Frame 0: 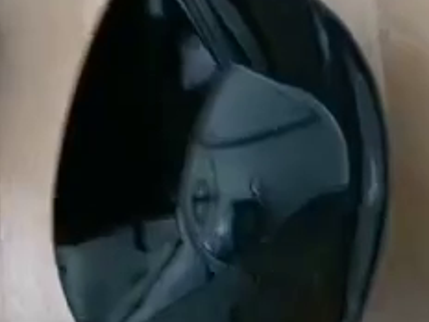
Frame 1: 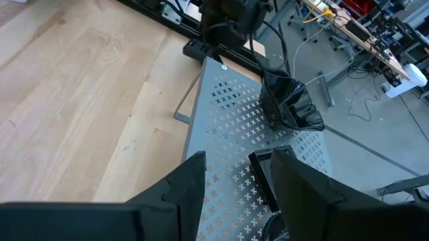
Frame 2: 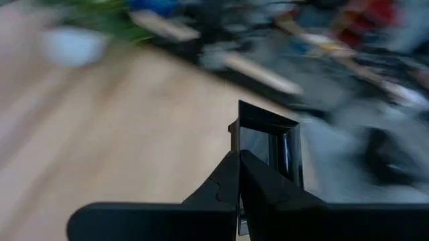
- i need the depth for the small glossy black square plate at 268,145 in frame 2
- 5.5 in
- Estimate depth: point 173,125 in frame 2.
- 14.9 in
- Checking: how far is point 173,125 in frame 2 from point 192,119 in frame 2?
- 1.8 in
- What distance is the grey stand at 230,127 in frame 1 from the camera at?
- 10.6 in
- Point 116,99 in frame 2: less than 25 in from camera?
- yes
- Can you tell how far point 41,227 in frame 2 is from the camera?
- 8.4 in
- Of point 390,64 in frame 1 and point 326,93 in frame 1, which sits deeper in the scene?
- point 326,93 in frame 1
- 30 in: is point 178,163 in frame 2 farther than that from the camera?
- no
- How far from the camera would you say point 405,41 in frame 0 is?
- 4.6 in
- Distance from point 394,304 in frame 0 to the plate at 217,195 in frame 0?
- 1.7 in
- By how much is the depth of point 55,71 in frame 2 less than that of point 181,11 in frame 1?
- 10.1 in
